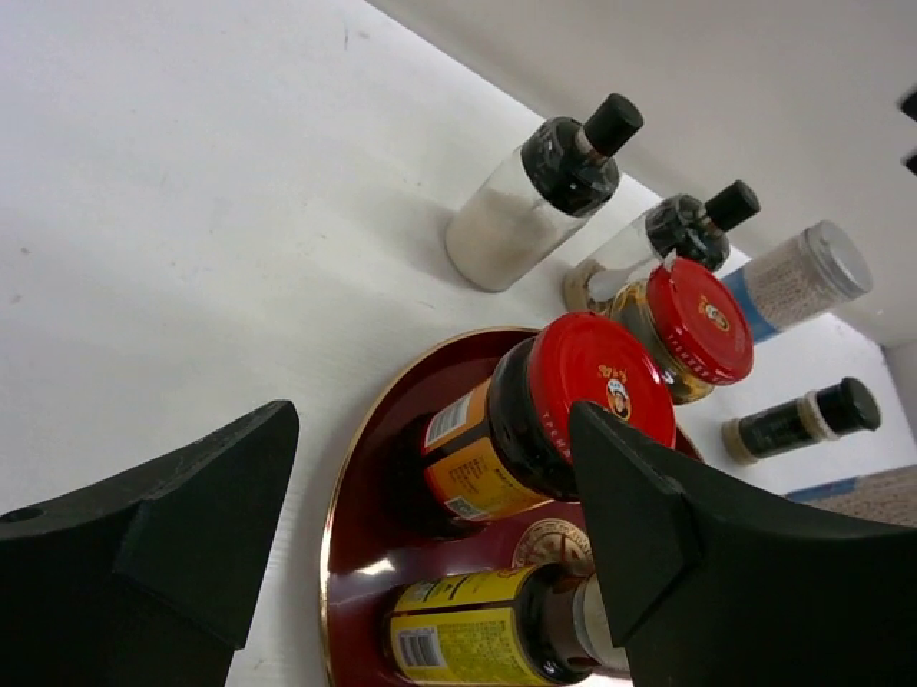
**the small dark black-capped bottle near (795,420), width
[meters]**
About 0.037 meters, judging by the image.

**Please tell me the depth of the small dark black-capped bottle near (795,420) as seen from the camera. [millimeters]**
I'd say 427 millimeters.

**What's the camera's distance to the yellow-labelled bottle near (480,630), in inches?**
Depth: 7.8 inches.

